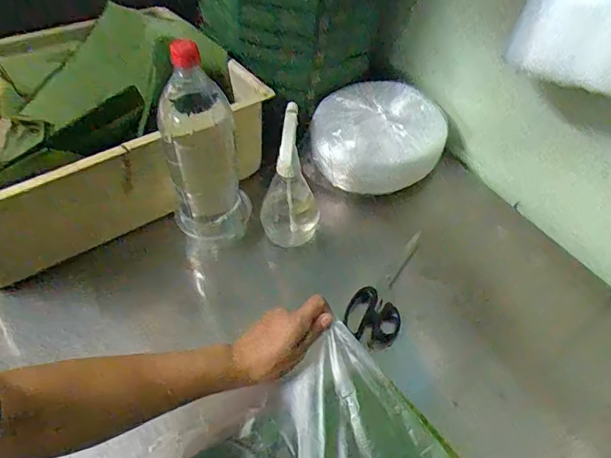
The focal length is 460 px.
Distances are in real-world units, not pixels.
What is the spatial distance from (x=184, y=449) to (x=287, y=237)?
33.8 cm

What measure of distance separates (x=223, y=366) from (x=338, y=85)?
0.587 meters

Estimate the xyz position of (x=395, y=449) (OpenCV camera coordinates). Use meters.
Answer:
(0.091, 0.222, 0.461)

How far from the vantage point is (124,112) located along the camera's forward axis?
2.097ft

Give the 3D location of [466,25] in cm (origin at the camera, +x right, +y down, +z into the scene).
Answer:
(28.2, -35.6, 80.6)

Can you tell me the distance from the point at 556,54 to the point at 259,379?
48.2 cm

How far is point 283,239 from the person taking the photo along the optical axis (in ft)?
2.378

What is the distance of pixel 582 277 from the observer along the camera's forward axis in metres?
0.722

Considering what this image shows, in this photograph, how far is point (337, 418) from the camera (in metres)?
0.480

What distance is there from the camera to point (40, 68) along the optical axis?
0.824 m

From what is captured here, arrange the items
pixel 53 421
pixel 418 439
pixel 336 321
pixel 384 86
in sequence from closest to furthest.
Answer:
1. pixel 53 421
2. pixel 418 439
3. pixel 336 321
4. pixel 384 86

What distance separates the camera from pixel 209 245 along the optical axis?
703 millimetres

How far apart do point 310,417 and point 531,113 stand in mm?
585

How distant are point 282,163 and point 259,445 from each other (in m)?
0.346

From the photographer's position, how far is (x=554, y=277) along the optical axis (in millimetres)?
722

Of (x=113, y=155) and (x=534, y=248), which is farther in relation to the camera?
(x=534, y=248)

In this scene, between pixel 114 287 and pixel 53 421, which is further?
pixel 114 287

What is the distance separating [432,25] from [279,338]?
0.634m

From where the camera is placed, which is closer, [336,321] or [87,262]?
[336,321]

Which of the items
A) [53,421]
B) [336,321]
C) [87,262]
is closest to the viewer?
[53,421]

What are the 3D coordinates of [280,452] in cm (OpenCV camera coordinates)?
(-2.6, 22.9, 47.1)

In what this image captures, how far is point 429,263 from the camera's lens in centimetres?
72.8

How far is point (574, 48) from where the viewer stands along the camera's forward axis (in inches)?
19.50
